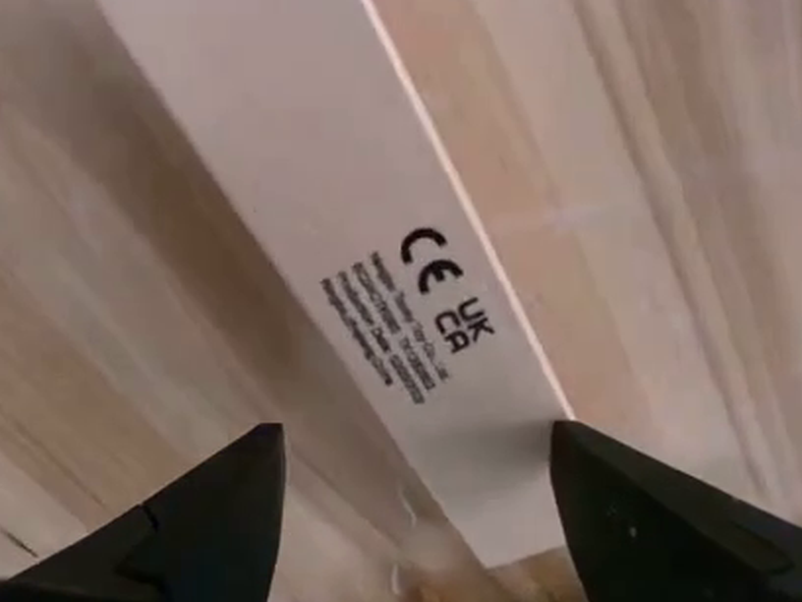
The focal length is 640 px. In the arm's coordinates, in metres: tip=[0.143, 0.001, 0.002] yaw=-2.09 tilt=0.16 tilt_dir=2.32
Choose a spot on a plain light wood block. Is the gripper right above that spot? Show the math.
Plain light wood block: pixel (315, 199)
Where the gripper would land: (427, 435)
Gap right in the image ≈ -0.018 m
Gap up in the image ≈ 0.042 m
Image right, in the arm's axes = (cos(yaw), sin(yaw)) = (cos(-2.09), sin(-2.09)) = (-0.496, -0.868)
Image up, in the arm's axes = (-sin(yaw), cos(yaw)) = (0.868, -0.496)
Move = gap right × image right + gap up × image up = -0.018 × (-0.496, -0.868) + 0.042 × (0.868, -0.496) = (0.045, -0.005) m
New position = tip + move = (0.143, 0.001) + (0.045, -0.005) = (0.188, -0.004) m
Length of the move = √(0.045² + (-0.005)²) = 0.045 m
Lined up (within 0.02 m)? 0.045 ≥ 0.02, so no
